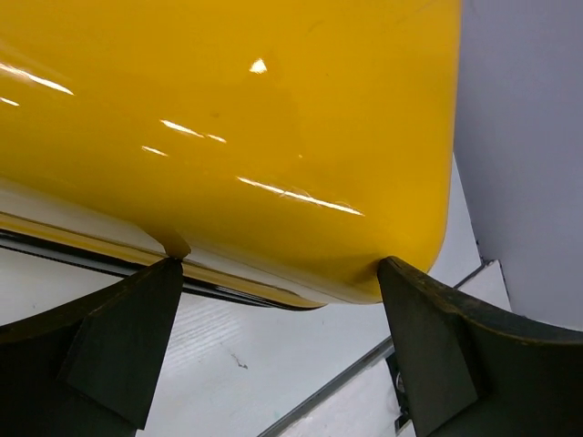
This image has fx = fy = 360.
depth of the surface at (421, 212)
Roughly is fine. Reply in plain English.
From where the picture was taken, the surface at (421, 212) is about 174 mm away.

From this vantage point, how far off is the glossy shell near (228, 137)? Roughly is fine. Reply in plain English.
The distance between the lens and the glossy shell near (228, 137) is 120 mm.

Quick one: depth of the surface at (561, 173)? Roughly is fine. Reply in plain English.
The surface at (561, 173) is at a depth of 605 mm.

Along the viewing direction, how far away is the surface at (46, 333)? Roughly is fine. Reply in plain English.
The range from the camera to the surface at (46, 333) is 73 mm.

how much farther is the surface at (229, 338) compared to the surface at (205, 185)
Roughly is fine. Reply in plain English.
The range offset of the surface at (229, 338) beyond the surface at (205, 185) is 227 mm.

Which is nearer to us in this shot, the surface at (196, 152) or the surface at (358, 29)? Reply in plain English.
Measured from the camera, the closer of the surface at (196, 152) and the surface at (358, 29) is the surface at (196, 152).

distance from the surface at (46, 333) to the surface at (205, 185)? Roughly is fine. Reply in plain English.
The distance of the surface at (46, 333) from the surface at (205, 185) is about 60 mm.

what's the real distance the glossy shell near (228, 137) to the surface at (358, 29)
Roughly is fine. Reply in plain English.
The surface at (358, 29) lies at a distance from the glossy shell near (228, 137) of about 99 mm.

